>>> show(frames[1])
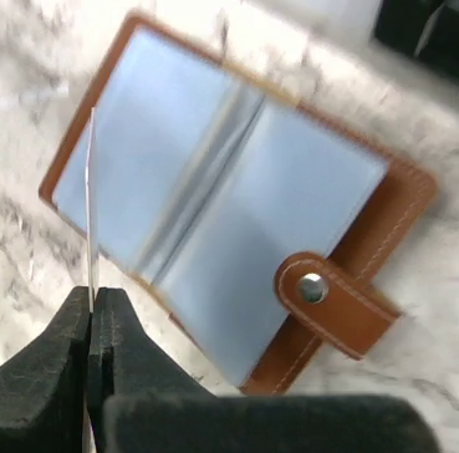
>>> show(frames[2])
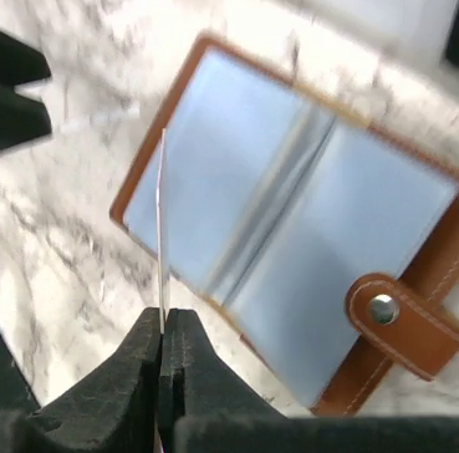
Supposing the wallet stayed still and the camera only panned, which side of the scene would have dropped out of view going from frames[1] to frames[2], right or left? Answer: Right.
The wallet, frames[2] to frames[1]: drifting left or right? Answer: Left.
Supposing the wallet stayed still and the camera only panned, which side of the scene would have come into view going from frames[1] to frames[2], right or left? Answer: Left.
